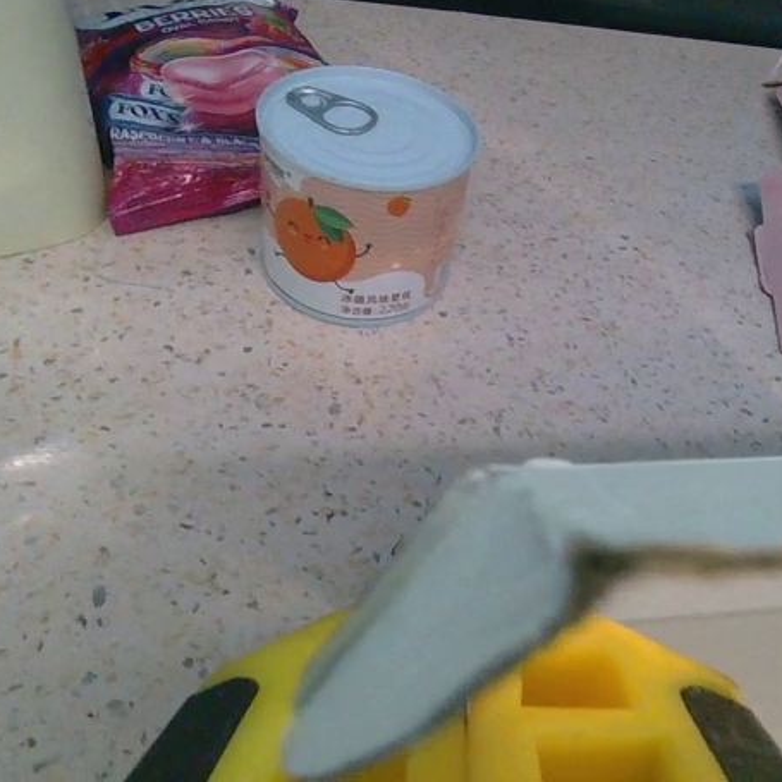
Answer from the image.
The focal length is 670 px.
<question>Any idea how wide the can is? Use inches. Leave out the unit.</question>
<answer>2.7</answer>
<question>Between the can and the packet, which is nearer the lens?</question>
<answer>can</answer>
